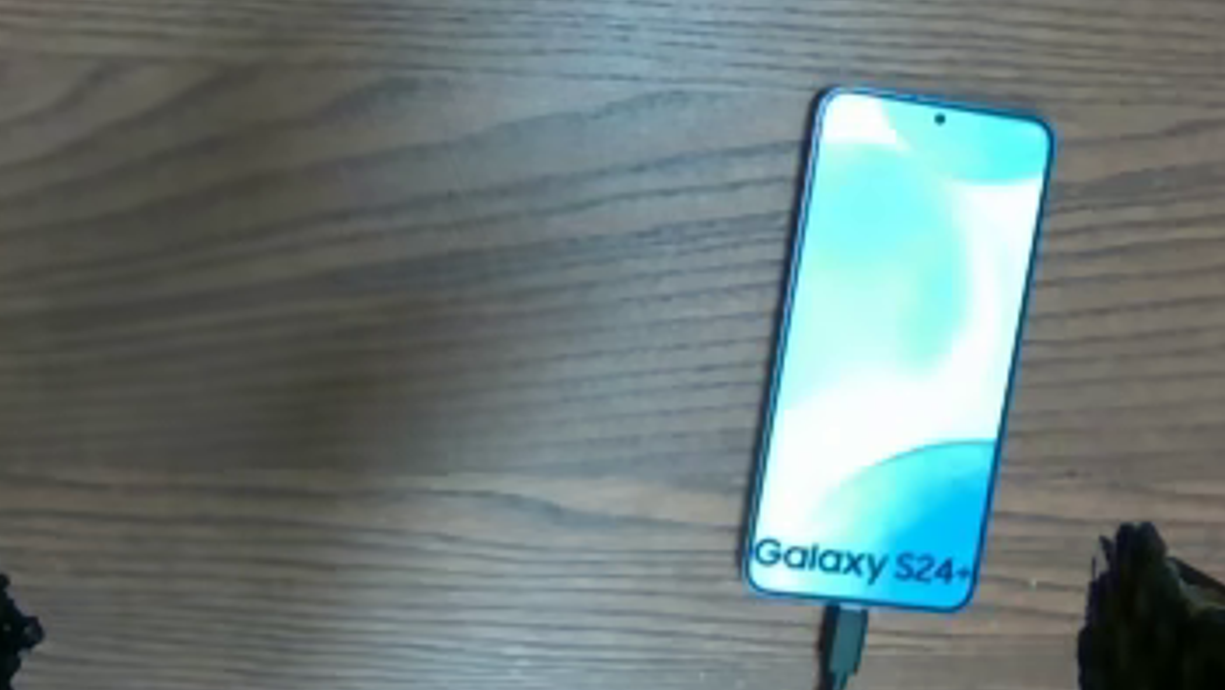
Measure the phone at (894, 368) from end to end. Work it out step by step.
Physical size: about 15.7 cm
Edge pixels: (855, 605), (938, 104)
Size in pixels = sqrt((938 - 855)^2 + (605 - 104)^2) = 508 px
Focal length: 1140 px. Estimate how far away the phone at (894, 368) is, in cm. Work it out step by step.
Depth = focal length * physical size / size in pixels = 1140 * 15.7 / 508 = 35.2 cm
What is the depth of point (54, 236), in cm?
32.9
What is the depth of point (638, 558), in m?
0.35
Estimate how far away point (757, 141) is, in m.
0.35
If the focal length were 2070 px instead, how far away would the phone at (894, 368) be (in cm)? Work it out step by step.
Depth = focal length * physical size / size in pixels = 2070 * 15.7 / 508 = 64.0 cm
